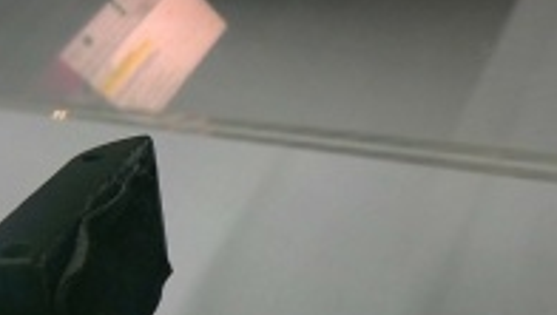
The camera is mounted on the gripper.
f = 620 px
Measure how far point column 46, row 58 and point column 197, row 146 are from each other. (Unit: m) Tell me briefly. Taking depth into account, point column 46, row 58 and point column 197, row 146 are 0.088 metres apart.
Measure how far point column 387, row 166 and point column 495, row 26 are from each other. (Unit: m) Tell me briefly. Taking depth into account, point column 387, row 166 and point column 495, row 26 are 0.058 metres apart.
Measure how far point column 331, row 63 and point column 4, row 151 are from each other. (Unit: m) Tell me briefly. Taking depth into account, point column 331, row 63 and point column 4, row 151 are 0.114 metres apart.
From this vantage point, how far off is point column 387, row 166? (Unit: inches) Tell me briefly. From the lens, point column 387, row 166 is about 6.5 inches away.
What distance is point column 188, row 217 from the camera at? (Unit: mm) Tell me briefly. Point column 188, row 217 is at a depth of 176 millimetres.
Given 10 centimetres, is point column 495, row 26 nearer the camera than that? no
